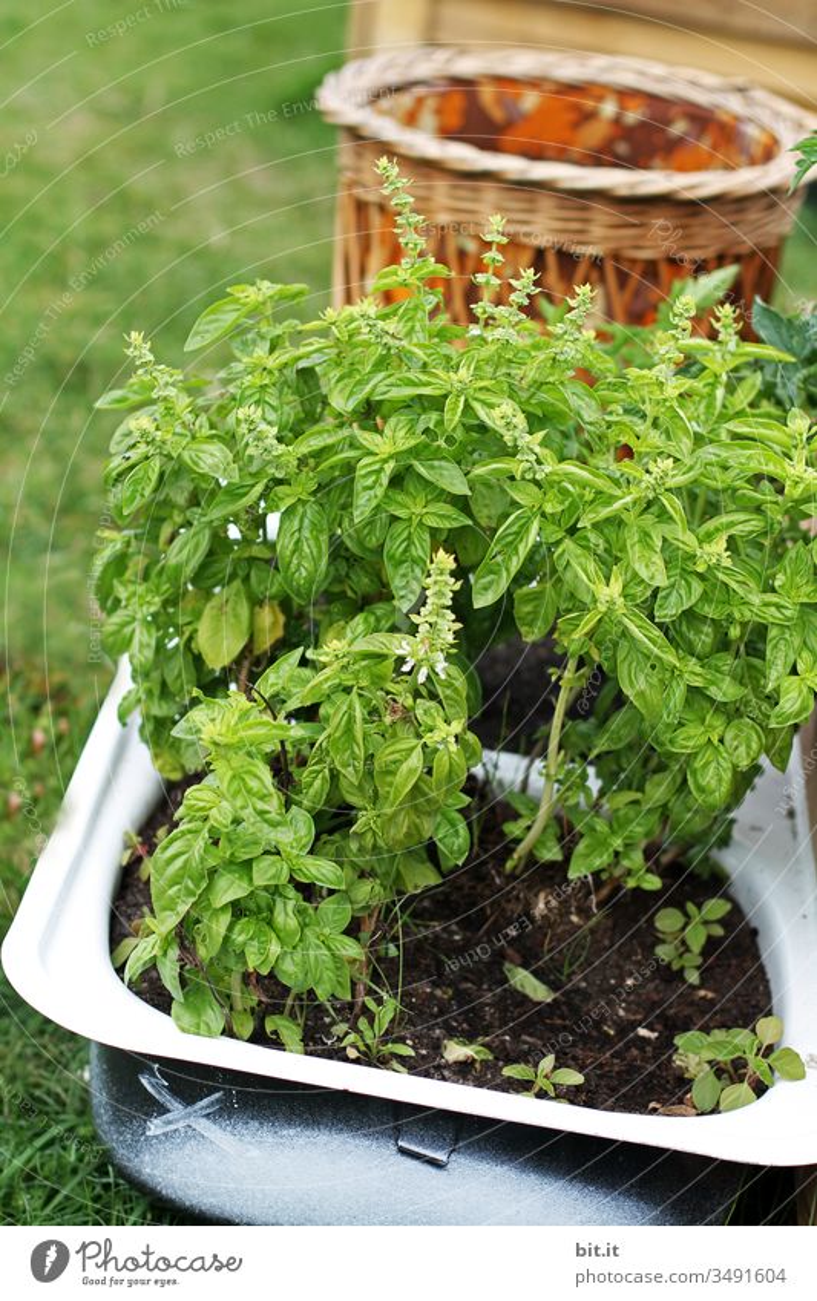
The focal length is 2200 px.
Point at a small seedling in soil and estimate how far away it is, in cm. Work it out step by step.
Location: (736, 1064)
Edges: (684, 1073), (797, 1053)
Span in the image = sqrt((797 - 684)^2 + (1073 - 1053)^2) = 115 px
True span: about 7.3 cm
Depth = focal length * true span / span in the image = 2200 * 7.3 / 115 = 139.7 cm
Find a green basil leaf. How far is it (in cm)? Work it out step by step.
Location: (304, 549)
Edges: (302, 601), (304, 501)
Span in the image = sqrt((304 - 302)^2 + (601 - 501)^2) = 100 px
True span: about 6.0 cm
Depth = focal length * true span / span in the image = 2200 * 6.0 / 100 = 132.0 cm
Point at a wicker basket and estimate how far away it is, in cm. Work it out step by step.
Location: (567, 172)
Edges: (342, 149), (797, 199)
Span in the image = sqrt((797 - 342)^2 + (199 - 149)^2) = 458 px
True span: about 38.7 cm
Depth = focal length * true span / span in the image = 2200 * 38.7 / 458 = 185.9 cm
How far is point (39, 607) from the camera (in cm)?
206.8
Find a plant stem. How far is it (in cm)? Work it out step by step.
Location: (547, 771)
Edges: (514, 871), (575, 656)
Span in the image = sqrt((575 - 514)^2 + (871 - 656)^2) = 223 px
True span: about 14.7 cm
Depth = focal length * true span / span in the image = 2200 * 14.7 / 223 = 145.0 cm
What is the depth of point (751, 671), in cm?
134.8
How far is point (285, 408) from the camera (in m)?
1.344
